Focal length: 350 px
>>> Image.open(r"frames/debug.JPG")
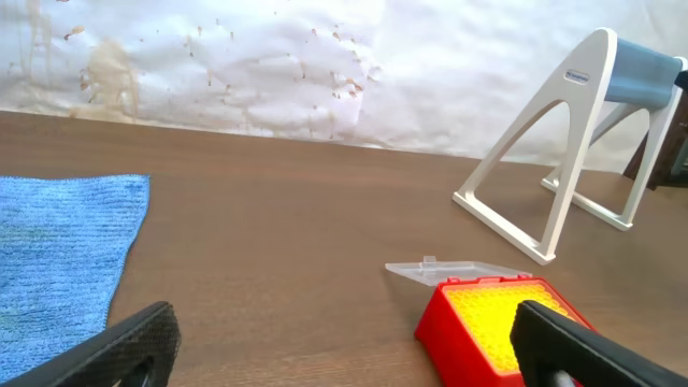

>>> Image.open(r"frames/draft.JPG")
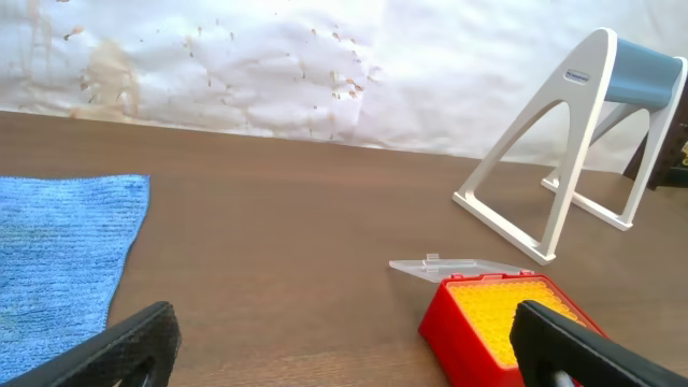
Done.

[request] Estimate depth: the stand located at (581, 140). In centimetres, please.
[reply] roughly 40.2 centimeters
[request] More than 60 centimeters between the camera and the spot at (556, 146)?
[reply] yes
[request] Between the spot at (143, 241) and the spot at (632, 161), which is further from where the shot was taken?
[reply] the spot at (632, 161)
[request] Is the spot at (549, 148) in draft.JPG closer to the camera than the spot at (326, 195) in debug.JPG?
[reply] no
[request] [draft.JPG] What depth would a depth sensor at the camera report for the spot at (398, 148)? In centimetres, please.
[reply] roughly 69.8 centimeters
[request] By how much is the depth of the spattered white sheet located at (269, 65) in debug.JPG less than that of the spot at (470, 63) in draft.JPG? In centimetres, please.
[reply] 10.2 centimeters
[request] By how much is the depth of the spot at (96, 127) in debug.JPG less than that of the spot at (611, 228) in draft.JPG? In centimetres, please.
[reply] 12.1 centimeters
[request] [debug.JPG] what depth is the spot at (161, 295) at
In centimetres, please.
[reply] roughly 28.5 centimeters
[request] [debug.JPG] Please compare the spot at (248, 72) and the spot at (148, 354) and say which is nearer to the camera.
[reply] the spot at (148, 354)
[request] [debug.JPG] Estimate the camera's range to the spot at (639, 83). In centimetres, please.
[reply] roughly 47.0 centimeters
